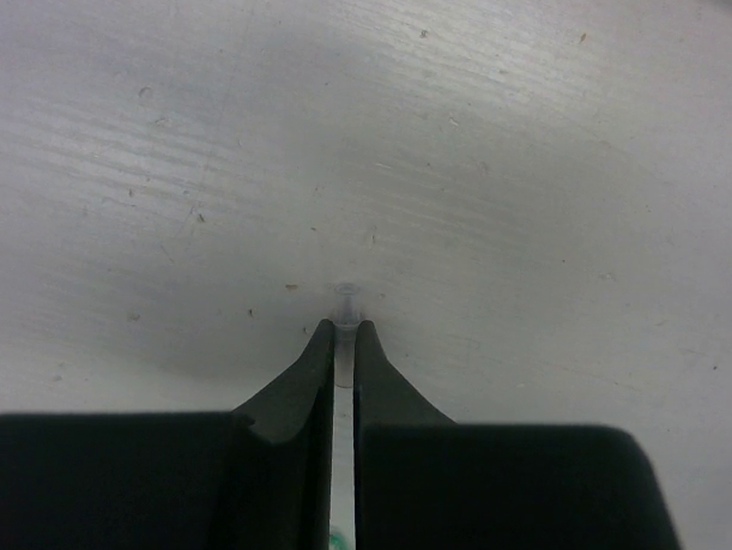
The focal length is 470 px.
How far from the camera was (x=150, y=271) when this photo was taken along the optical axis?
0.460 feet

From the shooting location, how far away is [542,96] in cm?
12.8

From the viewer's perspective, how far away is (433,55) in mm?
123

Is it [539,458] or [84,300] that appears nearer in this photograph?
[539,458]

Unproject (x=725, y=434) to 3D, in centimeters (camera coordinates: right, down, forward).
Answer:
(14.1, 6.2, 18.0)

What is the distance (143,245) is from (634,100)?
0.147 m

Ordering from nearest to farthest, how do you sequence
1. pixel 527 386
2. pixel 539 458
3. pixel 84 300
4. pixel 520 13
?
pixel 539 458
pixel 520 13
pixel 84 300
pixel 527 386

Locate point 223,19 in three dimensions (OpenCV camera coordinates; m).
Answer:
(-0.036, -0.064, 0.117)

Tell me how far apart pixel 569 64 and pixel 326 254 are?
0.086 meters

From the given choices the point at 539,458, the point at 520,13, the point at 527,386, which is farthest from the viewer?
the point at 527,386

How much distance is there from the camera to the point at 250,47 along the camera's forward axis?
0.391ft

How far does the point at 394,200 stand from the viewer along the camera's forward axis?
13.7cm

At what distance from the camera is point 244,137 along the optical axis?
128 millimetres

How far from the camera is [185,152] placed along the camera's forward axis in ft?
0.420

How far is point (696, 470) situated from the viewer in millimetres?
186

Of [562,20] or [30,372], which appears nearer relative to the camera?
[562,20]

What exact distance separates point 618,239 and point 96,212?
157 millimetres

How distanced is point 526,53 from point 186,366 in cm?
13.8

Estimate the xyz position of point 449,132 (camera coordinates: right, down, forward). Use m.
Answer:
(0.023, -0.040, 0.130)

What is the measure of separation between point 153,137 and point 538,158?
0.353 ft

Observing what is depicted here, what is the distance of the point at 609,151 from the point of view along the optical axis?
13.5cm

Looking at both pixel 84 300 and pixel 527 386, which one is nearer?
pixel 84 300

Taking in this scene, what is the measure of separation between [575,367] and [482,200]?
72 millimetres
